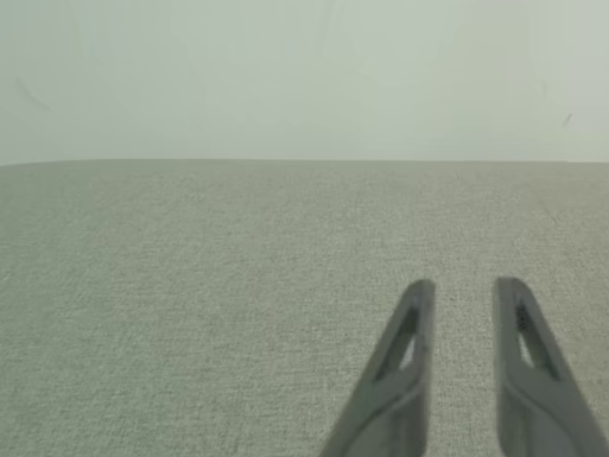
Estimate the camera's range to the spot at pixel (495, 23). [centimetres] That's 60.7 cm.
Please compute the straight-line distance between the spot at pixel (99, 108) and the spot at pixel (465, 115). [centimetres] I get 39.6 cm.
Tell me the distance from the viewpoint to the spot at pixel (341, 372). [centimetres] About 25.9 cm from the camera.
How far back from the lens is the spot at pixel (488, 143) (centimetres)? It's 65.8 cm away.
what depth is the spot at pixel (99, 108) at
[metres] About 0.696 m from the camera.
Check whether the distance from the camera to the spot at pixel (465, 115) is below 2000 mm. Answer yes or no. yes
